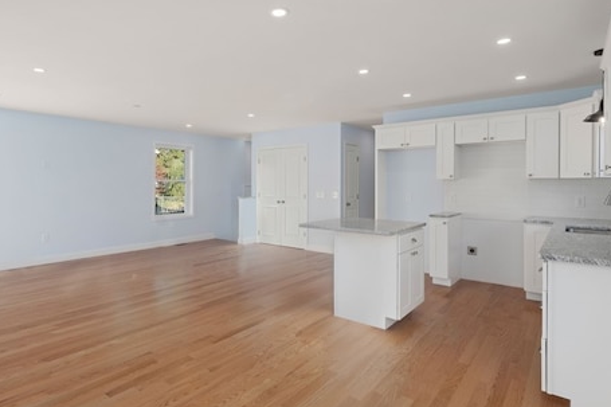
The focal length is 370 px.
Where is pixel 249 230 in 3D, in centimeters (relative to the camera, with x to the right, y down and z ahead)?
(-133, 60, 848)

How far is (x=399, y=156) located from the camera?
19.5ft

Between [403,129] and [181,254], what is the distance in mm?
4567

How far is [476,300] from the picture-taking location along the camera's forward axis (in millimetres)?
4474

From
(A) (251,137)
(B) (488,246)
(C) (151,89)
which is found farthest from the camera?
(A) (251,137)

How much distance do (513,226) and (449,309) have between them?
1.64 m

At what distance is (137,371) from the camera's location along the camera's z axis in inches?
105

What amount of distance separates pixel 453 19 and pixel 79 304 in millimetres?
4578

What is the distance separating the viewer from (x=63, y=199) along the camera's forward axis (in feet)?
20.2

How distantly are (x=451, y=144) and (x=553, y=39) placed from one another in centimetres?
208

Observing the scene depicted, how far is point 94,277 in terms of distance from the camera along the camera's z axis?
5.22 metres

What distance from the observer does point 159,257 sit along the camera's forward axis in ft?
22.0

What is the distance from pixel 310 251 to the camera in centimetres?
731

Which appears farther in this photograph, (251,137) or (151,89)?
(251,137)

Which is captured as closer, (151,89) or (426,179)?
(151,89)

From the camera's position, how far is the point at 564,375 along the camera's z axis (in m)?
2.39

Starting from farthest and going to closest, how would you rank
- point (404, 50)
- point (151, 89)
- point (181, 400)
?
point (151, 89)
point (404, 50)
point (181, 400)

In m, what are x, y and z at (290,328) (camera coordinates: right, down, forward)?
(-0.15, 1.15, 3.51)

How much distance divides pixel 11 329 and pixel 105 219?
376 centimetres

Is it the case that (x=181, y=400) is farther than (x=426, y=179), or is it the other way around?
(x=426, y=179)

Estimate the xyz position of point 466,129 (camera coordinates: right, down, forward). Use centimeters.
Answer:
(209, -98, 501)

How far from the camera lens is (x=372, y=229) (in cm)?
351

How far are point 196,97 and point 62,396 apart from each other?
142 inches
